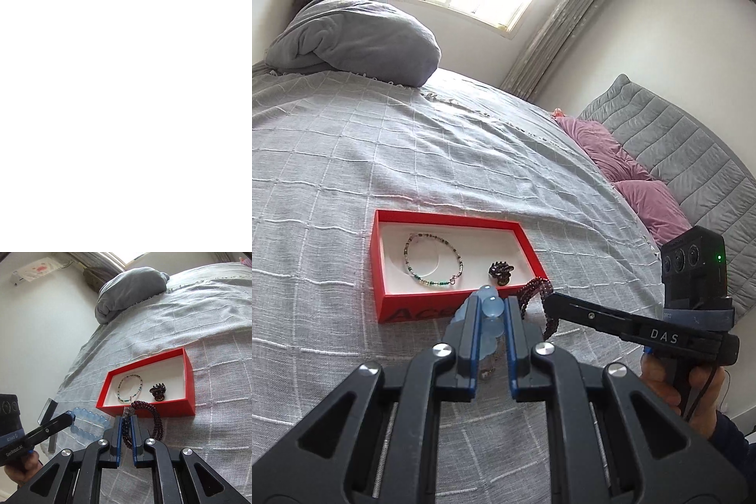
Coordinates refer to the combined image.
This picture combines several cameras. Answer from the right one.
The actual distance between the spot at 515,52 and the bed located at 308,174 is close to 243 cm.
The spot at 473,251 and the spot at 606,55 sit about 238 cm from each other.
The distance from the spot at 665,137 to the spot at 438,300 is 156 cm.
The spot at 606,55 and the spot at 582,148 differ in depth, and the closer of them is the spot at 582,148.
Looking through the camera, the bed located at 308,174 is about 23 cm away.
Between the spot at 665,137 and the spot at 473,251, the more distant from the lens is the spot at 665,137.
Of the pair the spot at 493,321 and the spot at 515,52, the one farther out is the spot at 515,52.
